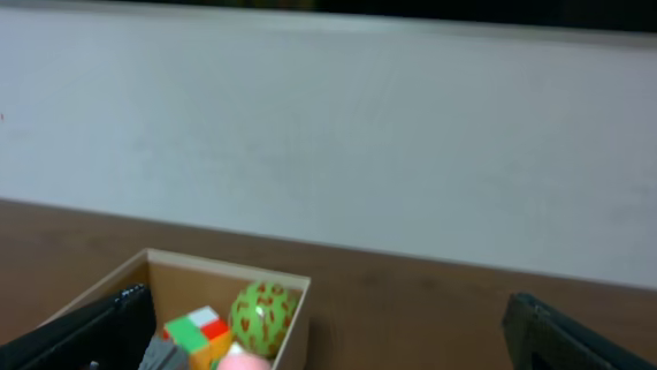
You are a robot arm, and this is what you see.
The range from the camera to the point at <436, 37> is 523 mm.
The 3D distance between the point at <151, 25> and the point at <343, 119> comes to 335 mm.
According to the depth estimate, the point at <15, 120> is 672 mm from the camera.
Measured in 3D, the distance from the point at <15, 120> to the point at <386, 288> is 722 mm.
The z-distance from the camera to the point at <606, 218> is 574 mm.
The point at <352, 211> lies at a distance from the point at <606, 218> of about 393 mm.
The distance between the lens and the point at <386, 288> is 547 mm.
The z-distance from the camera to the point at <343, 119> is 576 mm.
